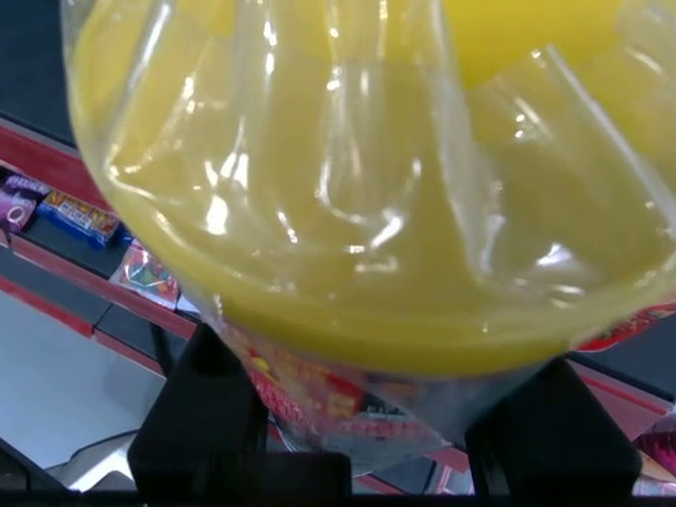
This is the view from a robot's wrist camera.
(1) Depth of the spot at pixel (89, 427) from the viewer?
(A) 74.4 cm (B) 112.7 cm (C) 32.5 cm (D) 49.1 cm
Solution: B
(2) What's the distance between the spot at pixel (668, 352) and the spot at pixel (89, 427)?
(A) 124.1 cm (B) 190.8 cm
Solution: A
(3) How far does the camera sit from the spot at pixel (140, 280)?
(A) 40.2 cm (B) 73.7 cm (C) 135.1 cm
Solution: B
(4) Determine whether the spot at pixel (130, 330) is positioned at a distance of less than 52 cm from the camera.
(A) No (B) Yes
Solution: A
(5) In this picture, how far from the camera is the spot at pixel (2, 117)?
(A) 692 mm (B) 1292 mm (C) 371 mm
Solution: C
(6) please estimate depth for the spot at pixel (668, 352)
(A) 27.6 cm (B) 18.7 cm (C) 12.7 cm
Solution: A
